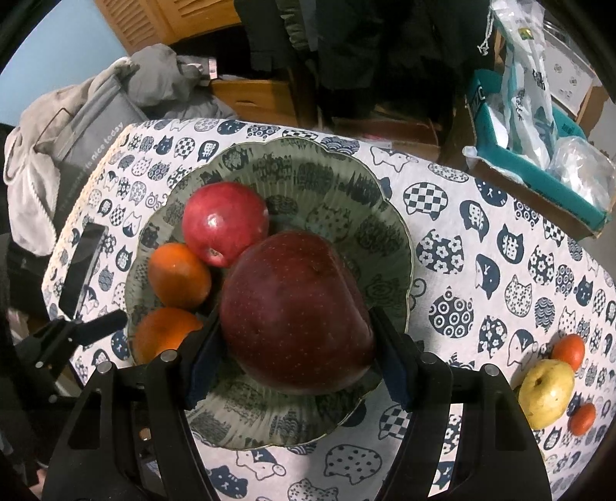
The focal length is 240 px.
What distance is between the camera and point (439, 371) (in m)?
0.063

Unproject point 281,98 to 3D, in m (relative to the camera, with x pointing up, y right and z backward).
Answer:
(0.445, -0.050, -0.603)

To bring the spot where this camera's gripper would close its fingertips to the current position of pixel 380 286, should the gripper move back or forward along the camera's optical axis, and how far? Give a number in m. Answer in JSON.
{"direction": "forward", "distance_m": 0.037}

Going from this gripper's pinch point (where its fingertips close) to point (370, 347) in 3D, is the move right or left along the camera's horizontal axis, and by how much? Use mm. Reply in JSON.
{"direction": "right", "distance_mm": 29}

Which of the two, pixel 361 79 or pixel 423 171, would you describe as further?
pixel 361 79

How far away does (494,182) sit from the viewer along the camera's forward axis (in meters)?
0.266

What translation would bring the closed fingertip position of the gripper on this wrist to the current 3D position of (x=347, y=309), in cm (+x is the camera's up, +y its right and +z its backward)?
(1.4, 1.8, 4.2)

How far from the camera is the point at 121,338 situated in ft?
0.699

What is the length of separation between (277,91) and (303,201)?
54.9cm

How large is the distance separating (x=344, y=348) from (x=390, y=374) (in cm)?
2.3

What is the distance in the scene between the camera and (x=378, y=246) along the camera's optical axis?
0.580ft

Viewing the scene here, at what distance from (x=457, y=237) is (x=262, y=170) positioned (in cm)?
19.7

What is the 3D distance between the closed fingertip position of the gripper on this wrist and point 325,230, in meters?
0.096

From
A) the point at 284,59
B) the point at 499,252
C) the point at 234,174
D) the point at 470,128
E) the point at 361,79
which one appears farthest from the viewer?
the point at 284,59

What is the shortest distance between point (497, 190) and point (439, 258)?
0.346 feet

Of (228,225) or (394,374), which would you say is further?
(228,225)

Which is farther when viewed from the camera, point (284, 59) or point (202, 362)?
point (284, 59)

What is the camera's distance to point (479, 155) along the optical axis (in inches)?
10.22

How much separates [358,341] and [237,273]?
5.7 cm

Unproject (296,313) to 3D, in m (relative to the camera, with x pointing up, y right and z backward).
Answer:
(-0.023, 0.000, -0.082)

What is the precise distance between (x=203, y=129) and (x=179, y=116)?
47.9cm

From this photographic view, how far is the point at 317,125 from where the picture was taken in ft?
2.423

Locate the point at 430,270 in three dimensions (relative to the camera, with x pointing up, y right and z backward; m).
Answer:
(-0.016, 0.099, -0.158)

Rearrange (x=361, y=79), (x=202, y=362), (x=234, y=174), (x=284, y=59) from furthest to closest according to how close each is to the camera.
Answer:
(x=284, y=59), (x=361, y=79), (x=234, y=174), (x=202, y=362)

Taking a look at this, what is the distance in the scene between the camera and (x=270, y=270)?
0.090 metres

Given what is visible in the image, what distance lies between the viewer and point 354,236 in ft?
0.636

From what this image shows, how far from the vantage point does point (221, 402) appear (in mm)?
171
